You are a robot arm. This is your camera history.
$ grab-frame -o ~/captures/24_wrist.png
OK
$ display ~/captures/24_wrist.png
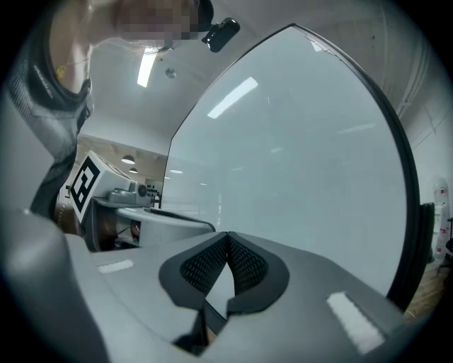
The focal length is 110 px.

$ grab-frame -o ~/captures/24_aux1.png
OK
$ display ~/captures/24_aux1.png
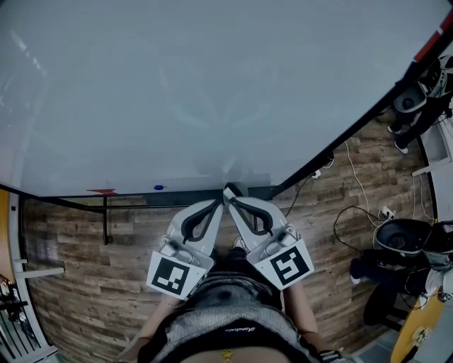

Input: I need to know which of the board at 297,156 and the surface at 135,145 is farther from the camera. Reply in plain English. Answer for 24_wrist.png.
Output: The surface at 135,145 lies farther out.
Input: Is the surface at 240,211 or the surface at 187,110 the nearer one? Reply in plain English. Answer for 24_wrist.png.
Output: The closer one is the surface at 240,211.
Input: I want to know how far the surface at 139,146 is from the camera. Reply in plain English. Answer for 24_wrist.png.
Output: Estimated at 2.188 meters.
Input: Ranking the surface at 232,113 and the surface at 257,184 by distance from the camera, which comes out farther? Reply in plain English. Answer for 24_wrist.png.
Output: I think the surface at 232,113.
